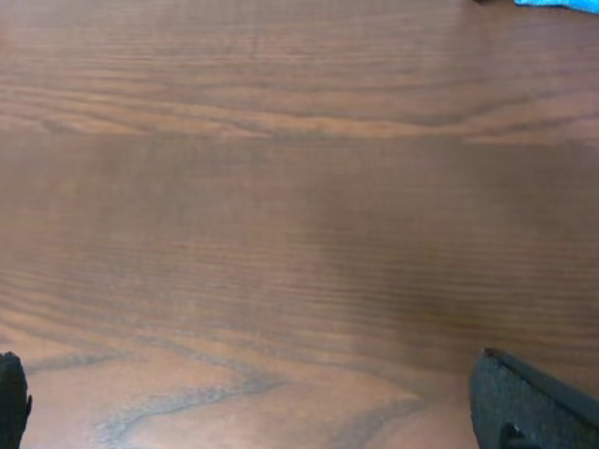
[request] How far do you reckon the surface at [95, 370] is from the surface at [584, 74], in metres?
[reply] 0.404 metres
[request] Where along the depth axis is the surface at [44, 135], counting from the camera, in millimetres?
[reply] 376 millimetres
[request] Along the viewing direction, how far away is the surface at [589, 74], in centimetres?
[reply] 36.2 centimetres
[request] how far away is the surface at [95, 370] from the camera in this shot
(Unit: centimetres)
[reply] 28.5 centimetres
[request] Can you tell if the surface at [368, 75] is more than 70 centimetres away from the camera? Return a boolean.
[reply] false
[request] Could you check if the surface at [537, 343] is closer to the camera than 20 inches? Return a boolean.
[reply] true
